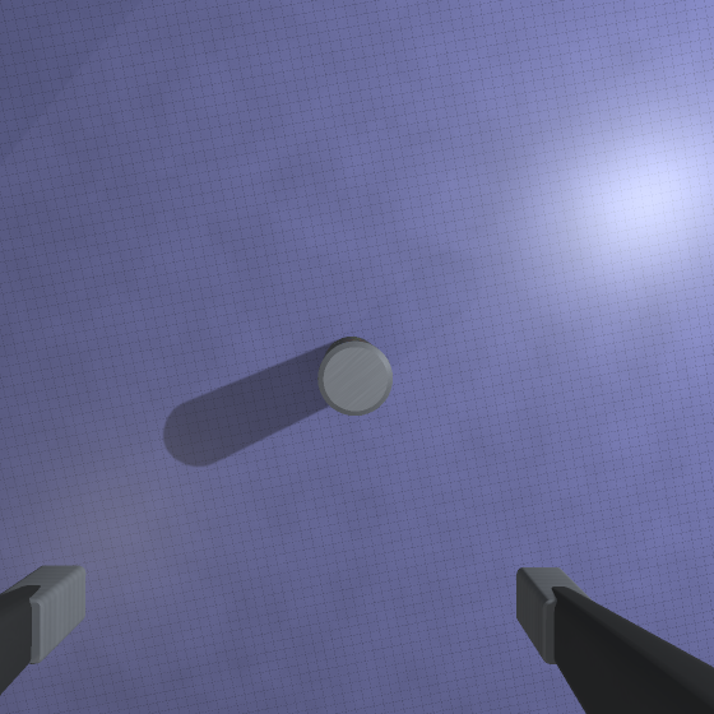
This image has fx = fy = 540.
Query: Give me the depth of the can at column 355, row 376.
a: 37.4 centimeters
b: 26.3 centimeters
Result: a
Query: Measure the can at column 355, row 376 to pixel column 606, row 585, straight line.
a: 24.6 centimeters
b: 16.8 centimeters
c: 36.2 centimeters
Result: c
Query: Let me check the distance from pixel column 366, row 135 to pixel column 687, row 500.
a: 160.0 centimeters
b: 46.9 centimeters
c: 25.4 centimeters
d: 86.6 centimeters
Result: b
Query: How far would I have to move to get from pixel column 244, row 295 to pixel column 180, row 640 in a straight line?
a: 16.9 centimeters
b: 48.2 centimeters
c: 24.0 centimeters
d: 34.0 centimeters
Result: d
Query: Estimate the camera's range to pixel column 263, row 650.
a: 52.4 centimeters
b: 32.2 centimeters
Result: a
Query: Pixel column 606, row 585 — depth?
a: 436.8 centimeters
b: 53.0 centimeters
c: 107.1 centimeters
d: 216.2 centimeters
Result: b
